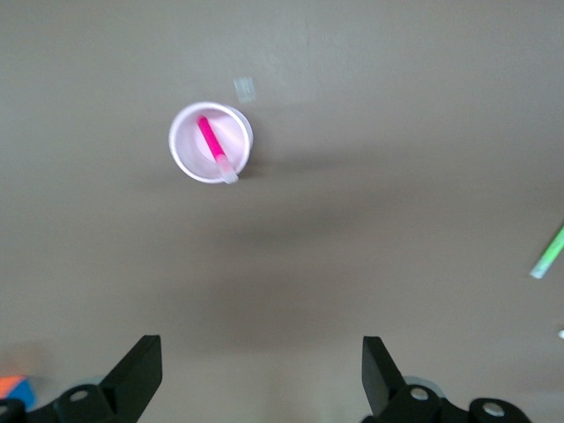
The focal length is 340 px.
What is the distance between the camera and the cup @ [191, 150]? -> 17.9in.
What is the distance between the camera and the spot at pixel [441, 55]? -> 17.9in.
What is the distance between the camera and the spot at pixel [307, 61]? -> 17.8in.
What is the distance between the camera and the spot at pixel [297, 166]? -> 19.5in.
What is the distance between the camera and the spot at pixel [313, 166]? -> 19.6in.
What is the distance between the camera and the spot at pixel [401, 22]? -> 17.4in.
